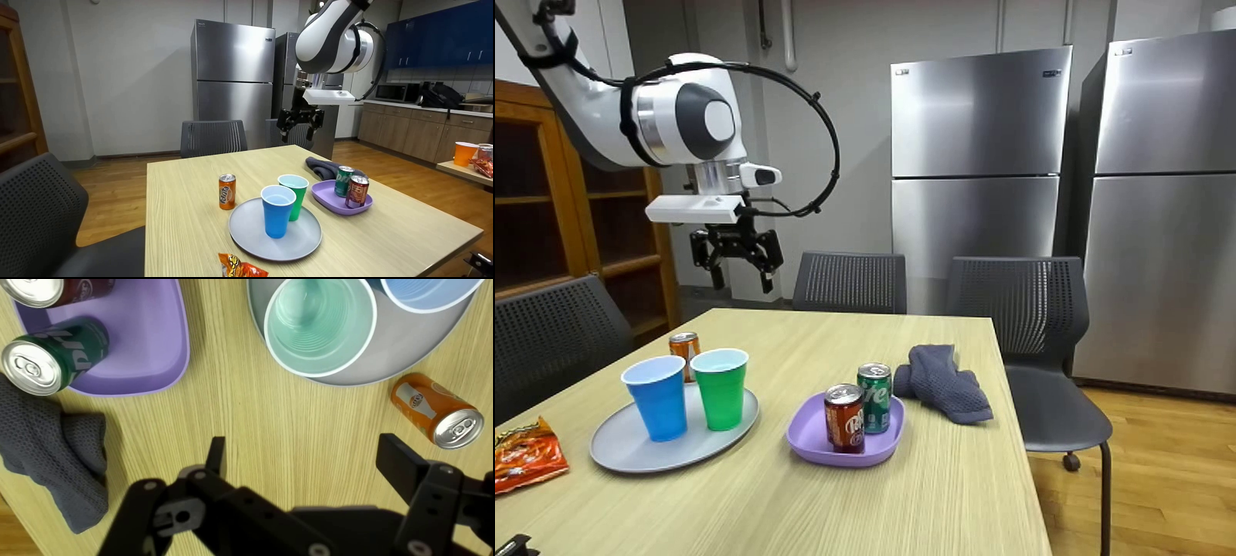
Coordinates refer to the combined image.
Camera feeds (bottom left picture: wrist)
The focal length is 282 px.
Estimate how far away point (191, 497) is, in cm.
11.2
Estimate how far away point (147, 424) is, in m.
0.409
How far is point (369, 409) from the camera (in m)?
0.403
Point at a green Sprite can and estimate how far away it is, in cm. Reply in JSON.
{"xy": [73, 351], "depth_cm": 27.5}
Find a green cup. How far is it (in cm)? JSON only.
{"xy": [321, 329], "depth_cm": 31.6}
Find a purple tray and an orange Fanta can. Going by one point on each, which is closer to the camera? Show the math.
Purple tray: at (154, 360), depth: about 36.5 cm
Orange Fanta can: at (435, 409), depth: about 31.5 cm
Depths: 31.5 < 36.5
Answer: orange Fanta can
